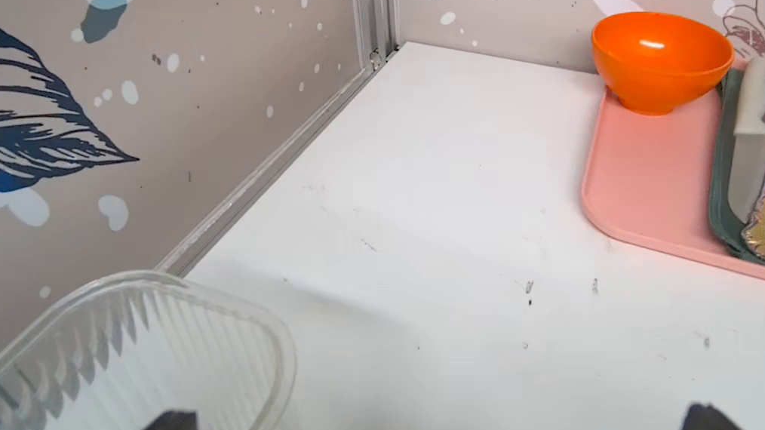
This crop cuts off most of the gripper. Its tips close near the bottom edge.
Measured against the claw, the pink tray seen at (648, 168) lies right.
The photo places the pink tray at a depth of 38.7 cm.
